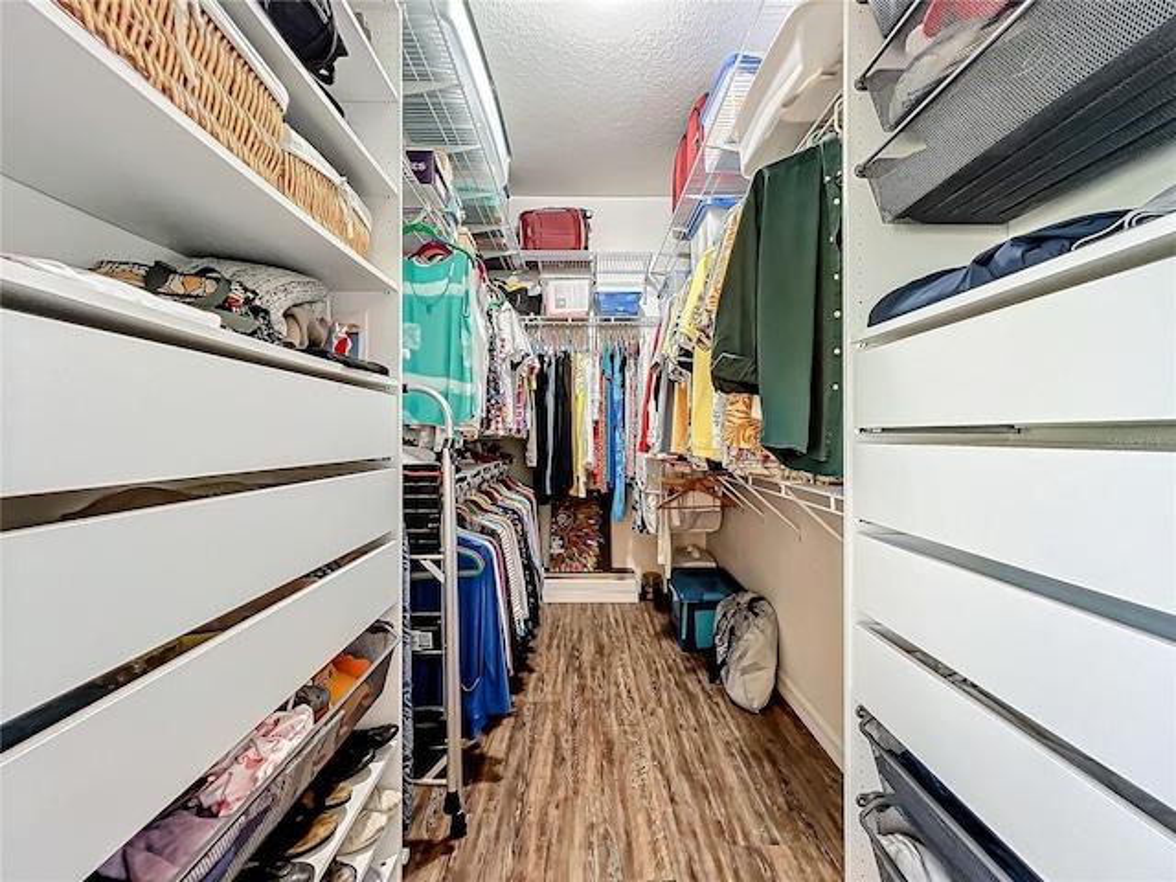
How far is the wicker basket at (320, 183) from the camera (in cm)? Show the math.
Opposite edges: (283, 125), (367, 258)
Actual size ≈ 29.2 cm
Size in the image = √((367 - 283)² + (258 - 125)²) = 157 px
Focal length ≈ 550 px
Depth = focal length · actual size / size in the image = 550 · 29.2 / 157 = 102.3 cm
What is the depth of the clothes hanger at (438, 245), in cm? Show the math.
Opposite edges: (403, 252), (480, 258)
Actual size ≈ 25.8 cm
Size in the image = √((480 - 403)² + (258 - 252)²) = 77 px
Depth = focal length · actual size / size in the image = 550 · 25.8 / 77 = 184.3 cm
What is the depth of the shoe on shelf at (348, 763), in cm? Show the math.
Opposite edges: (366, 744), (331, 782)
Actual size ≈ 11.1 cm
Size in the image = √((366 - 331)² + (782 - 744)²) = 52 px
Depth = focal length · actual size / size in the image = 550 · 11.1 / 52 = 117.4 cm
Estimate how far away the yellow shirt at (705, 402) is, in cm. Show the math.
Opposite edges: (696, 344), (706, 459)
Actual size ≈ 37.0 cm
Size in the image = √((706 - 696)² + (459 - 344)²) = 115 px
Depth = focal length · actual size / size in the image = 550 · 37.0 / 115 = 177.0 cm
